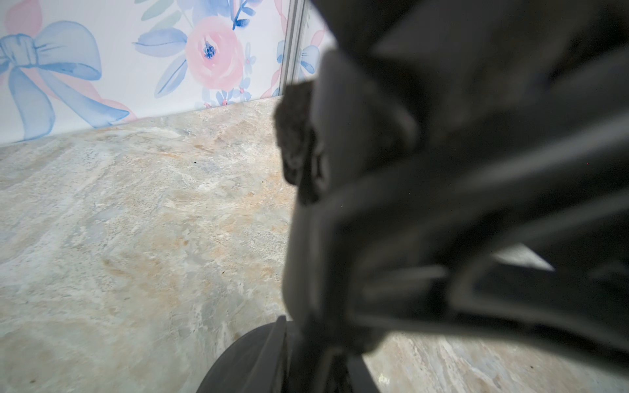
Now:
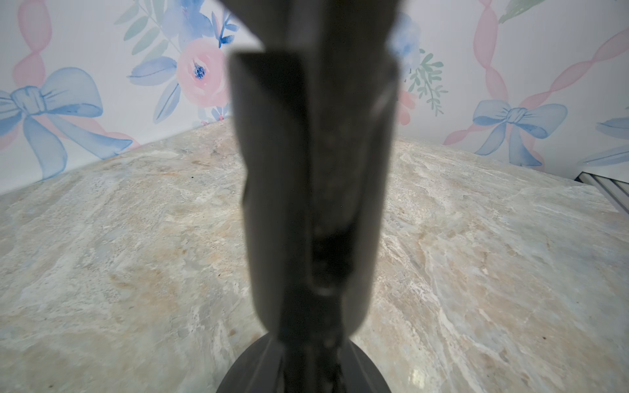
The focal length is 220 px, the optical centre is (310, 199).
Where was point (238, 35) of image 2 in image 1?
[254, 20]
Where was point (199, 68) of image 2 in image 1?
[209, 47]
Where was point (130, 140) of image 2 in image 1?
[126, 112]
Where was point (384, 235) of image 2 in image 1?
hidden
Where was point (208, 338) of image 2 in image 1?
[212, 340]
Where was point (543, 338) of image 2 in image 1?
[531, 367]
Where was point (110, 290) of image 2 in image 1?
[103, 276]
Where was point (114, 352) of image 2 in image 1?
[107, 347]
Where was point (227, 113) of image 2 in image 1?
[231, 99]
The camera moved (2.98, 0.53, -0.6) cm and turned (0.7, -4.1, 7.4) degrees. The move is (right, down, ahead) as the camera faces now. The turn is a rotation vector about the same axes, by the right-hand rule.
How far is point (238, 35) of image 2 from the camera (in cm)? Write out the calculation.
In image 1: (254, 20)
Lens distortion: small, but non-square pixels can throw off triangulation
Depth ≈ 51.2 cm
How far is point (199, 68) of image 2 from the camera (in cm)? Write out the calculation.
In image 1: (209, 47)
Lens distortion: small, but non-square pixels can throw off triangulation
Depth ≈ 45.5 cm
